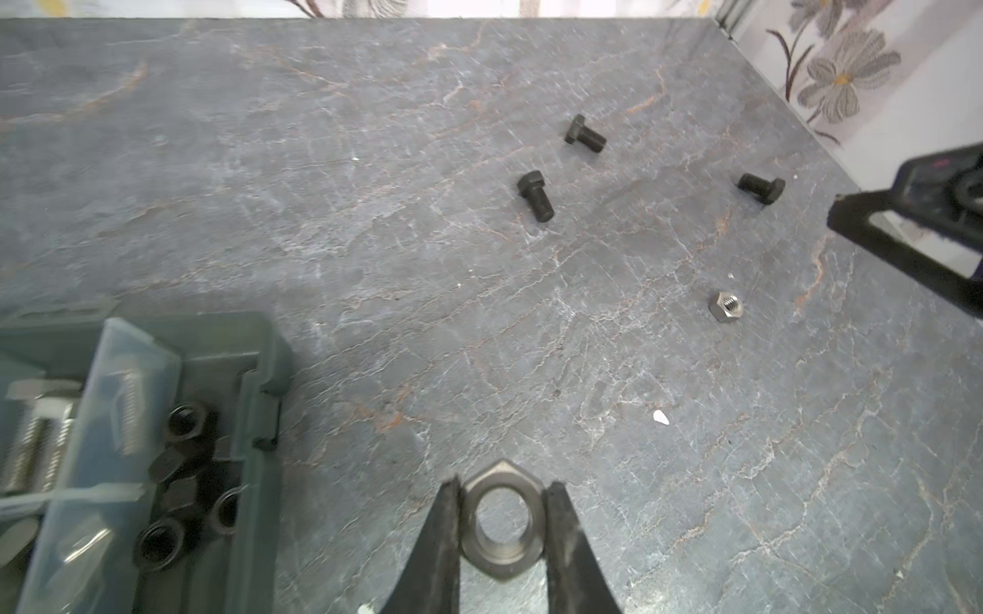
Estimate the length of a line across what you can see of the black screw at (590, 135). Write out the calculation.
Actual span ≈ 4.2 cm
Edge pixels: (569, 126), (605, 142)
Apparent span = √((605 − 569)² + (142 − 126)²) = 39 px
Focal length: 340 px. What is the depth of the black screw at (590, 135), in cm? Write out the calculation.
Depth = focal length × actual span / apparent span = 340 × 4.2 / 39 = 36.6 cm
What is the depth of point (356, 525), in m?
0.197
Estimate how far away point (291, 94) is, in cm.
32.0
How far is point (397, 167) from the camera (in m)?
0.309
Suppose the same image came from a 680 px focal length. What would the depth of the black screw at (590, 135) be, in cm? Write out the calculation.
Depth = focal length × actual span / apparent span = 680 × 4.2 / 39 = 73.2 cm
